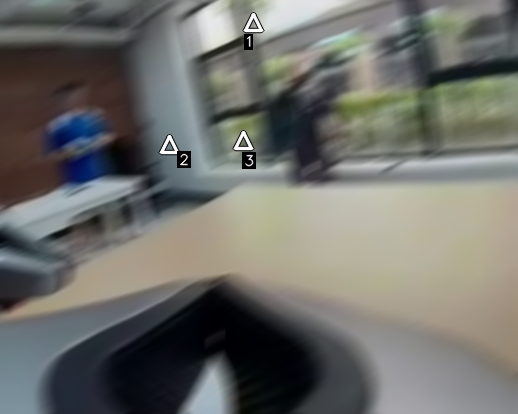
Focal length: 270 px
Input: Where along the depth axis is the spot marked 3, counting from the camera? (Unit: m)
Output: ~3.12 meters.
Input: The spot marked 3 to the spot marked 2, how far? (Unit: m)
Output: ~1.09 meters.
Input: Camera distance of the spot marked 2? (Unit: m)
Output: ~3.41 meters.
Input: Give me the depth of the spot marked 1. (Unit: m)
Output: ~2.40 meters.
